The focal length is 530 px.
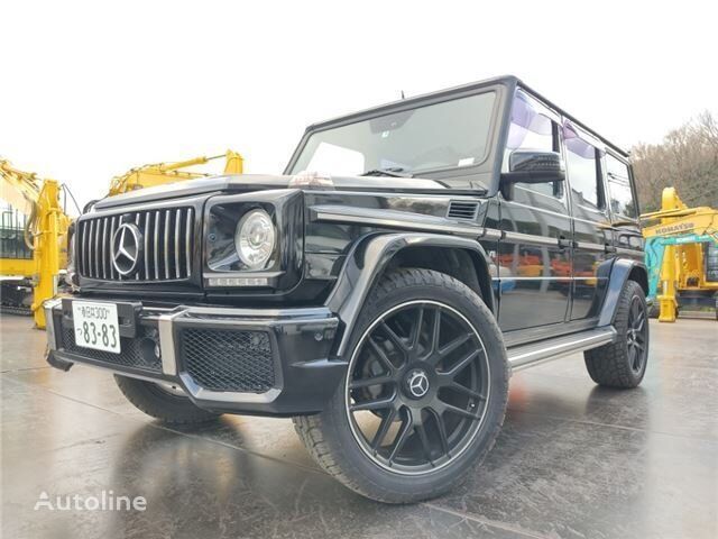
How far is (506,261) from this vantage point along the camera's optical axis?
2777mm

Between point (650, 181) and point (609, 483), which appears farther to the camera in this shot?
point (650, 181)

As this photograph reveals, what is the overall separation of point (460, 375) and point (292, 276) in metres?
0.95

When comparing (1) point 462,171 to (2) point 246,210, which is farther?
(1) point 462,171

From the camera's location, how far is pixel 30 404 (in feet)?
11.8

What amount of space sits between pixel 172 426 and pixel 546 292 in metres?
2.36

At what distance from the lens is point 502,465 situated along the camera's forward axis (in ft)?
8.11

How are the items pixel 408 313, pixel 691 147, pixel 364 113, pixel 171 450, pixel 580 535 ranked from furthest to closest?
pixel 691 147 → pixel 364 113 → pixel 171 450 → pixel 408 313 → pixel 580 535

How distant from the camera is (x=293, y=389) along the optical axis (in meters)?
1.70

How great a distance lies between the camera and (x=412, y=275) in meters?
2.09

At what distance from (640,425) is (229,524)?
8.14ft

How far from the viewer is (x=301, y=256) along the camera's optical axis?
1840mm

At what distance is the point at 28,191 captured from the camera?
9.76 metres

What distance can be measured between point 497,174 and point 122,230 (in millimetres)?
1816

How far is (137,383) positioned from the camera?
9.65 feet

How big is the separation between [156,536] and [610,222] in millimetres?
3851

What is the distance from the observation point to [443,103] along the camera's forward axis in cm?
312

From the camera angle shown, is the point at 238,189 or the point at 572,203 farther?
the point at 572,203

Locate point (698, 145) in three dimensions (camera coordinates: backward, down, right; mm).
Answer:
(-22469, -5267, 14418)

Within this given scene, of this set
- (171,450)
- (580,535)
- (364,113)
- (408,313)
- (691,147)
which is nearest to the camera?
(580,535)

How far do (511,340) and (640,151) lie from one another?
25.4 metres

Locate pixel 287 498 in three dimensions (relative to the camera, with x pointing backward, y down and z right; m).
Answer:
(-2.11, 0.91, -0.28)

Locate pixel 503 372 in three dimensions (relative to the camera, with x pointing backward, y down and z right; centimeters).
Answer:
(-225, 44, 61)
